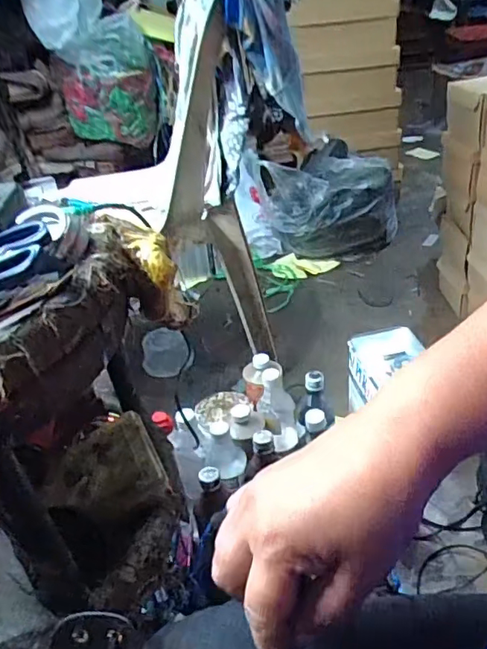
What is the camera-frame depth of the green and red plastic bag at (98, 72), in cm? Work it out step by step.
Opposite edges: (118, 12), (118, 143)
Actual span across the line of sight ≈ 37.5 cm
Span in the image = 143 - 12 = 131 px
Focal length ≈ 550 px
Depth = focal length · actual span / span in the image = 550 · 37.5 / 131 = 157.4 cm
